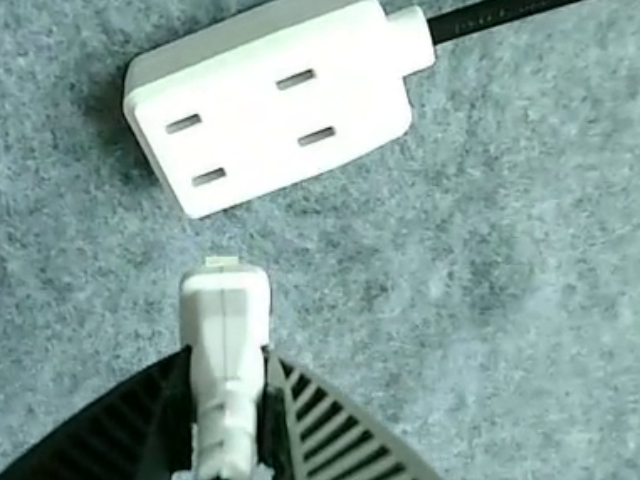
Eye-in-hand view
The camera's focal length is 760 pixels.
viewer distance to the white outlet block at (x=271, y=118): 14.0cm
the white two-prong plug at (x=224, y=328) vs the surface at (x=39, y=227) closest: The white two-prong plug at (x=224, y=328)
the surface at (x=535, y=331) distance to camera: 20.6cm
